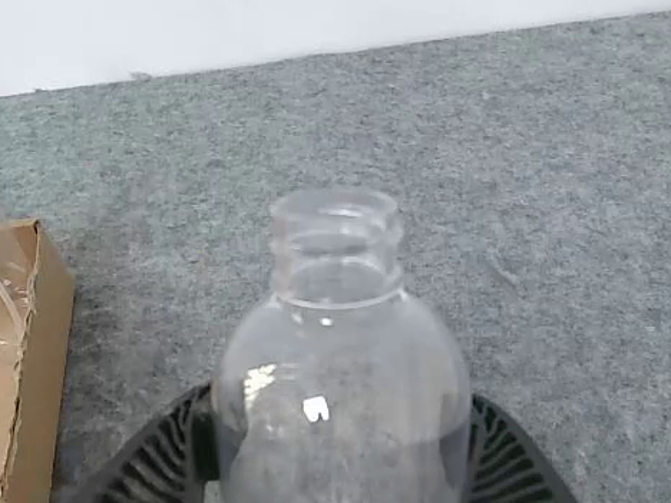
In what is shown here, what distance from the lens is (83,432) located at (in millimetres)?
320

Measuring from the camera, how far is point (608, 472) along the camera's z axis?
0.282 meters

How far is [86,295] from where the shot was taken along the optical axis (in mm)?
375

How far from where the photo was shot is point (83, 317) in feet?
1.194
